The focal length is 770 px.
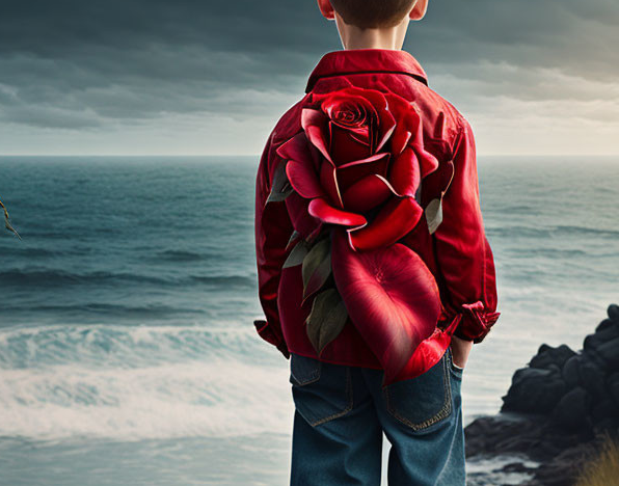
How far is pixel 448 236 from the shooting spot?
1920mm

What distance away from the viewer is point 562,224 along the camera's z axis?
100 ft

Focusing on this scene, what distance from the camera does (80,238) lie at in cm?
2739

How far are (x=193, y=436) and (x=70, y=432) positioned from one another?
2147 millimetres

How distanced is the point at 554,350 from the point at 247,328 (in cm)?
872

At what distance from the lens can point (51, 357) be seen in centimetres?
1508

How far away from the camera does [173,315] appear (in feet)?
60.9

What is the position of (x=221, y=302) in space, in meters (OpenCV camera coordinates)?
(-2.24, 1.53, 19.69)

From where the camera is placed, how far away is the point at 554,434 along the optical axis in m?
7.78

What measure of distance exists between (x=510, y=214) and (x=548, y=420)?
25.7 metres

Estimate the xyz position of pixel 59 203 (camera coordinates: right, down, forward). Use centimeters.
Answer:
(-1112, -176, 3468)

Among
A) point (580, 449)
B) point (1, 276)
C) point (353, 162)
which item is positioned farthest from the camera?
point (1, 276)

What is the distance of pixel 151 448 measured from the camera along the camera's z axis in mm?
9512

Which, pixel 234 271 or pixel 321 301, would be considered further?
pixel 234 271

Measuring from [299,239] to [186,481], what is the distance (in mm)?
7005

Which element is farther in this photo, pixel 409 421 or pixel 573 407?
pixel 573 407

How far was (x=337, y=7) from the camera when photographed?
2.07 metres

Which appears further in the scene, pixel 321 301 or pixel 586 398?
pixel 586 398

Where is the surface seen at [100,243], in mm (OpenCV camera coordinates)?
(-7164, 29, 26564)

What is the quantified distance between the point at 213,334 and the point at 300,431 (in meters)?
14.7

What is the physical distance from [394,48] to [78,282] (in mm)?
20591

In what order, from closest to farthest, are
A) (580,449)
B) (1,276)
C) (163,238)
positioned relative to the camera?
(580,449)
(1,276)
(163,238)

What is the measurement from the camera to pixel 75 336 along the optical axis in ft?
54.0
